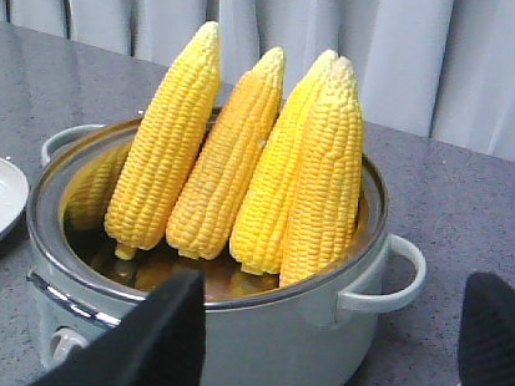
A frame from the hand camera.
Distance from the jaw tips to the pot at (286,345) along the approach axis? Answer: 0.192 m
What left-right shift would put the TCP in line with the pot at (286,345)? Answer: 0.027 m to the left
